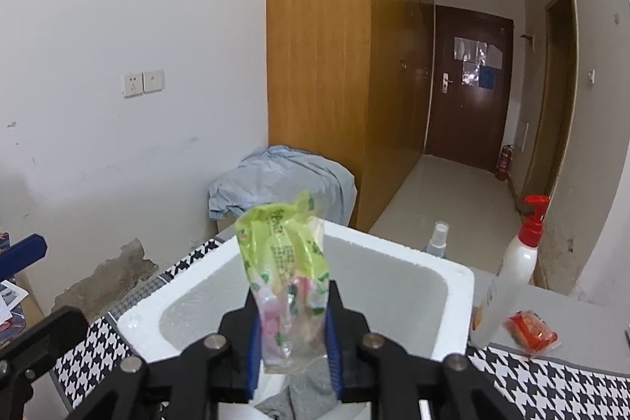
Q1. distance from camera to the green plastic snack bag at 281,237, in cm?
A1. 11.9 cm

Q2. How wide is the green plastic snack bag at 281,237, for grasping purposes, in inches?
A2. 1.2 in

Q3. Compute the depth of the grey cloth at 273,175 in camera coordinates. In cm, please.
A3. 135.5 cm

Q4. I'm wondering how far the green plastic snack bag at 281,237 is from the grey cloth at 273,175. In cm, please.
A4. 125.6 cm

